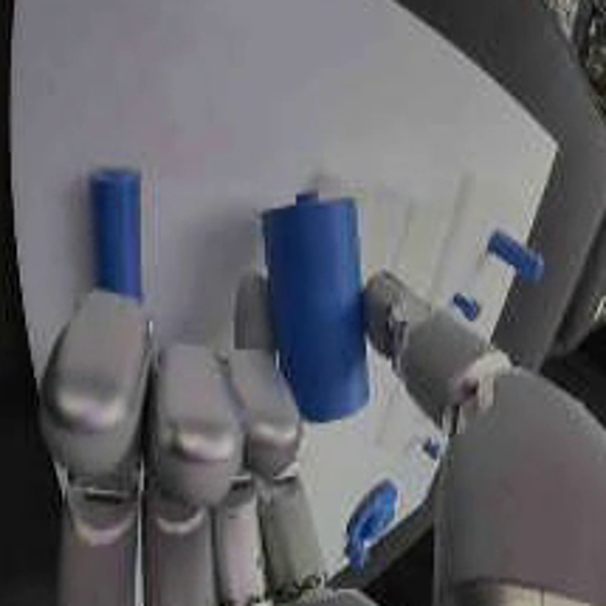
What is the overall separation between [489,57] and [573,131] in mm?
219

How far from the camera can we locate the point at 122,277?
10.2 centimetres

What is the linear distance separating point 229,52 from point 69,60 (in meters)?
0.05

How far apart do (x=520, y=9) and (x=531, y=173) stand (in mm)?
125

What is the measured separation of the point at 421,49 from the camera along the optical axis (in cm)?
16.6

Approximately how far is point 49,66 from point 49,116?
0.01 meters

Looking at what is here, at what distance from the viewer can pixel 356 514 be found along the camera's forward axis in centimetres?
32.0

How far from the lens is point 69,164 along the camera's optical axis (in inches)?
3.91

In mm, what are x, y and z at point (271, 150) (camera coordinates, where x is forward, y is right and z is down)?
(141, -12, -46)

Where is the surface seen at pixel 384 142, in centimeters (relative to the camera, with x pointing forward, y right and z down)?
(17.4, 3.8, -6.2)

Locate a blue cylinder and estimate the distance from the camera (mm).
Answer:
[319,305], 129 mm

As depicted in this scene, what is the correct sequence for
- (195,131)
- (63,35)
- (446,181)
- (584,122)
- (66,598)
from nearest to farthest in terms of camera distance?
(66,598)
(63,35)
(195,131)
(446,181)
(584,122)

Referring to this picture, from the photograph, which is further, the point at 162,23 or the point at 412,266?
the point at 412,266

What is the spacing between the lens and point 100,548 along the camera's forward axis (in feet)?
0.23

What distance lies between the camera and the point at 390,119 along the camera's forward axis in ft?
0.56

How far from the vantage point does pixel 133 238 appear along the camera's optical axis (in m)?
0.10

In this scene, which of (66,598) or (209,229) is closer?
(66,598)

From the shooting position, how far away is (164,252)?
130 millimetres
